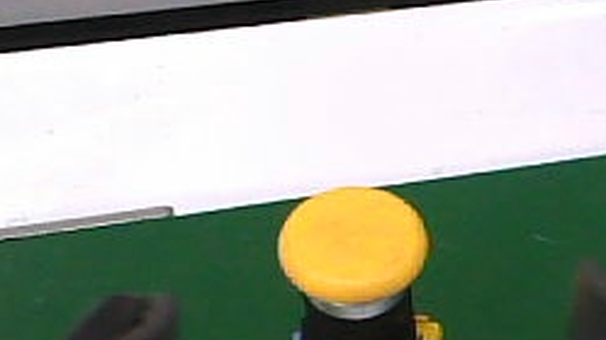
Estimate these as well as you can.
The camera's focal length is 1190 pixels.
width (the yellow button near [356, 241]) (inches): 1.5
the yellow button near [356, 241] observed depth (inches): 11.8
